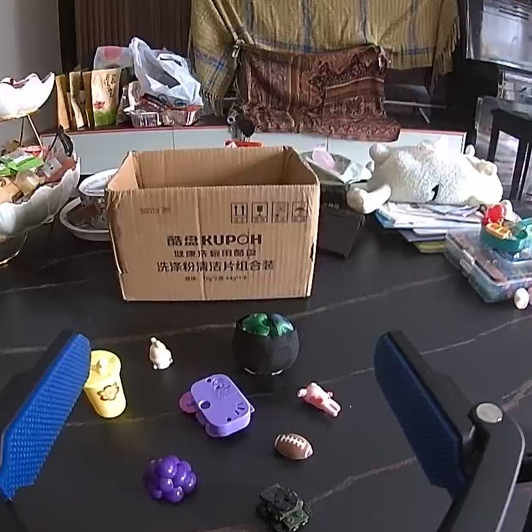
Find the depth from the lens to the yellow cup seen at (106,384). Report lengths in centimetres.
It's about 28.2 cm away.

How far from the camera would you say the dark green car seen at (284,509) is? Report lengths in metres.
I'd estimate 0.199 m.

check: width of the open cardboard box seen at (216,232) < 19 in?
yes

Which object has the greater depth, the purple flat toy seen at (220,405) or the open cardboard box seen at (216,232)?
My answer is the open cardboard box.

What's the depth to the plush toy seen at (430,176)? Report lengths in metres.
Roughly 0.594 m.

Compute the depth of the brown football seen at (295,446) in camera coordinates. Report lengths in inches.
About 10.2 in.

